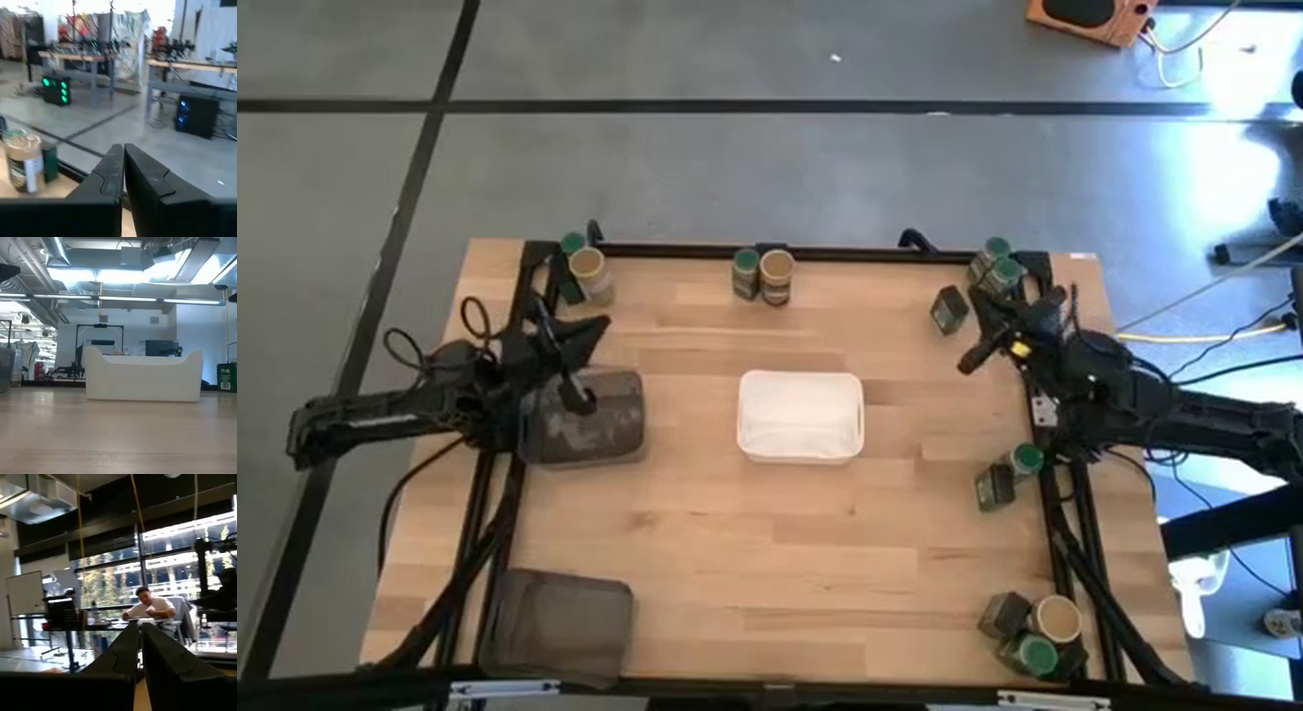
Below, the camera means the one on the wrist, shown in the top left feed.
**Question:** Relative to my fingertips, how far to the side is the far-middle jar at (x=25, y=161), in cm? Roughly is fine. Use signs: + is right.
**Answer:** -15

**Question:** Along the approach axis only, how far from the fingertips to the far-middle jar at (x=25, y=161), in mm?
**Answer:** 237

